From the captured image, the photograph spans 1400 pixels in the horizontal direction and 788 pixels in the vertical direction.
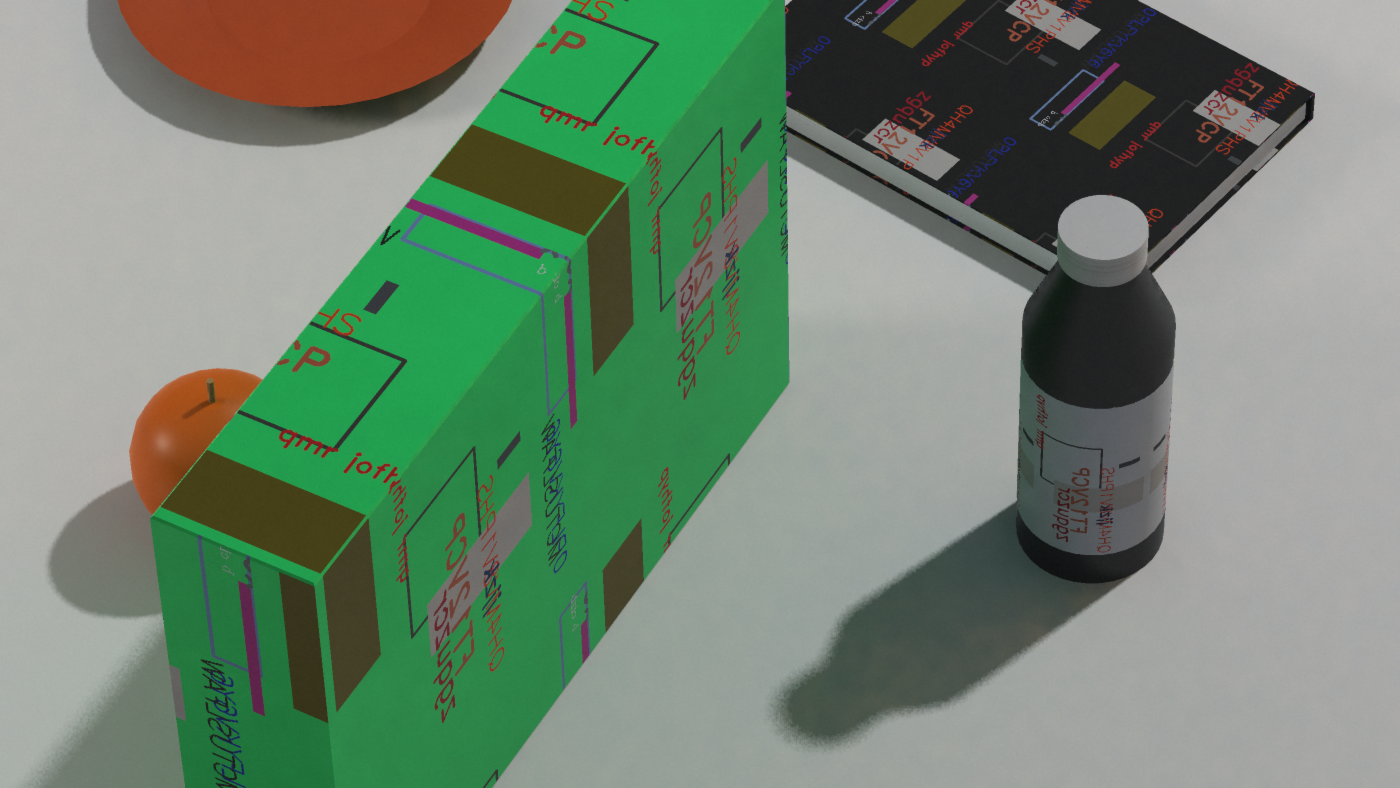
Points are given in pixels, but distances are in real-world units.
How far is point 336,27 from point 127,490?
239 millimetres

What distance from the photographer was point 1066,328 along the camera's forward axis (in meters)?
1.99

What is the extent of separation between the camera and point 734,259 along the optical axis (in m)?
2.04

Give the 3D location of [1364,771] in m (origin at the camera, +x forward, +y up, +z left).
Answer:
(2.006, -0.127, -0.224)

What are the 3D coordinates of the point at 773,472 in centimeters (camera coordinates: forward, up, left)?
(210.3, -2.8, -2.6)

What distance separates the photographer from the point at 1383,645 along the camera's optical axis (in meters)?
2.04

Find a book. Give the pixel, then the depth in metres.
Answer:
(1035,111), 2.203 metres

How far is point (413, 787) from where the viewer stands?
1943mm

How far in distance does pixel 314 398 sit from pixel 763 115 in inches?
8.93

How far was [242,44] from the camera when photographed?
7.380ft

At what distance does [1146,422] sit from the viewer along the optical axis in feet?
6.60

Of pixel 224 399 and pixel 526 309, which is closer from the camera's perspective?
pixel 526 309

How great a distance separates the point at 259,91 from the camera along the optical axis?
221.8cm

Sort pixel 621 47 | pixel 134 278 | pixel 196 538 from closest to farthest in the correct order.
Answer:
pixel 196 538 < pixel 621 47 < pixel 134 278

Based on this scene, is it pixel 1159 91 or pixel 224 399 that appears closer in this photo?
pixel 224 399

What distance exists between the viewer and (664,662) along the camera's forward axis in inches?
80.49

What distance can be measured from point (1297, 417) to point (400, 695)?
384mm

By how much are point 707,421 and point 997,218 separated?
16.1cm
